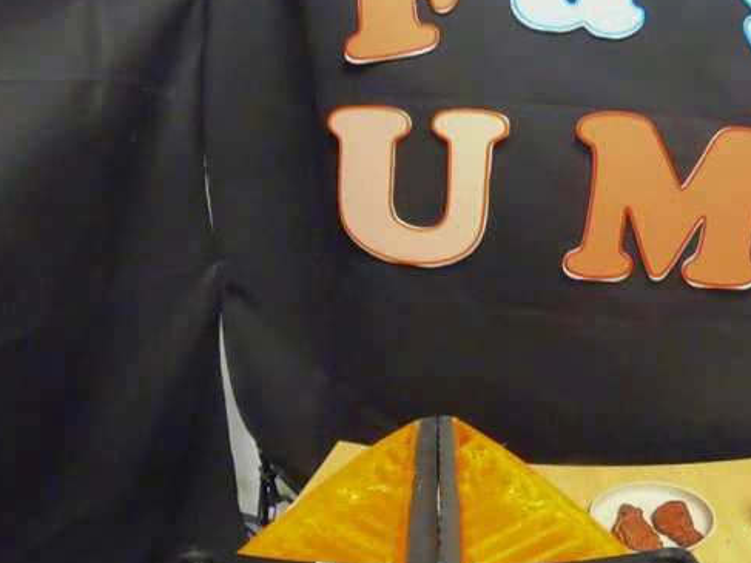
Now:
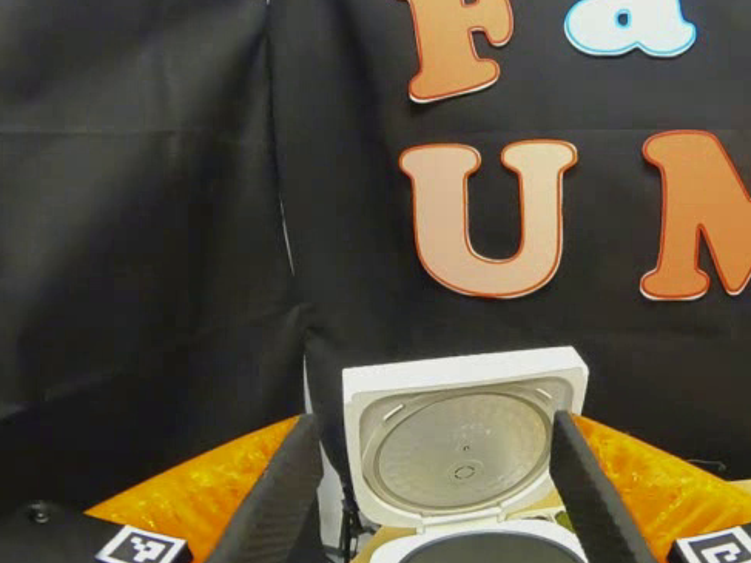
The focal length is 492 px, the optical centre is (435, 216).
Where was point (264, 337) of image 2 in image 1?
[180, 297]
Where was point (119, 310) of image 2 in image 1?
[36, 267]
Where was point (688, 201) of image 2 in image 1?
[617, 183]
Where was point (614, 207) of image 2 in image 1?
[543, 183]
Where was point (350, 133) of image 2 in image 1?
[281, 90]
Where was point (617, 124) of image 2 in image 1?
[554, 100]
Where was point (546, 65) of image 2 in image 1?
[488, 36]
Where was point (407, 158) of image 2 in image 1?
[336, 118]
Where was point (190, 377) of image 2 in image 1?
[105, 337]
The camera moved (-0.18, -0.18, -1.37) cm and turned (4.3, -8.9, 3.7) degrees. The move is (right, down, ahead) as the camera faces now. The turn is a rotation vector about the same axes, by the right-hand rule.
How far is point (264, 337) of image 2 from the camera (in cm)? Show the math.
In image 1: (180, 297)
Lens distortion: too large to triangulate
Estimated depth ~ 90.6 cm
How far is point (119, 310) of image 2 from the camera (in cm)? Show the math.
In image 1: (36, 267)
Lens distortion: too large to triangulate
Estimated depth ~ 60.2 cm
